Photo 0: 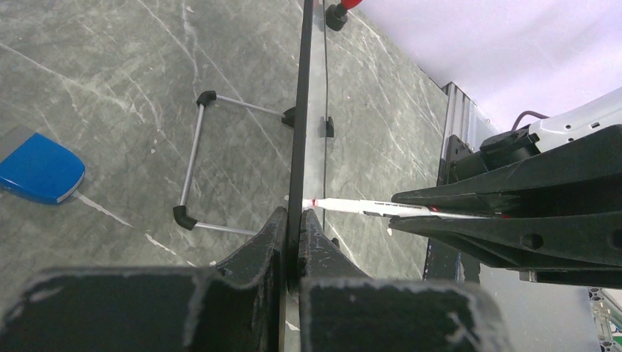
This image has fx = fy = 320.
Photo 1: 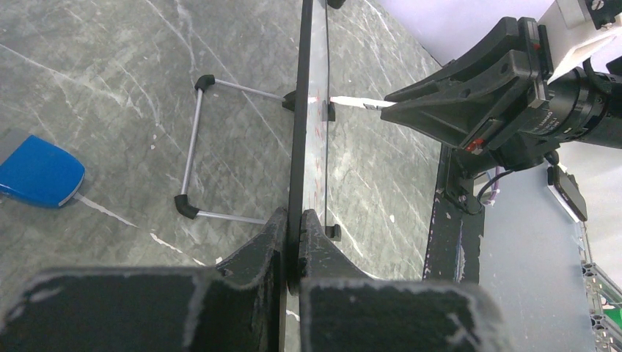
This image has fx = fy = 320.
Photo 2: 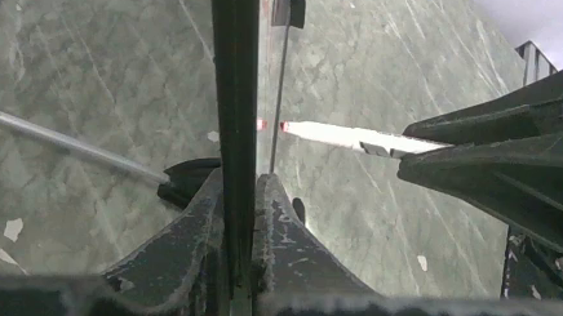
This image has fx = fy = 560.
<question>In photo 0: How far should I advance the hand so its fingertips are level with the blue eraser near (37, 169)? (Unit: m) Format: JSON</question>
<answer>{"value_m": 0.07}</answer>
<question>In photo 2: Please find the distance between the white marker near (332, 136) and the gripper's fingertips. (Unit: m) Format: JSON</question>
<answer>{"value_m": 0.09}</answer>
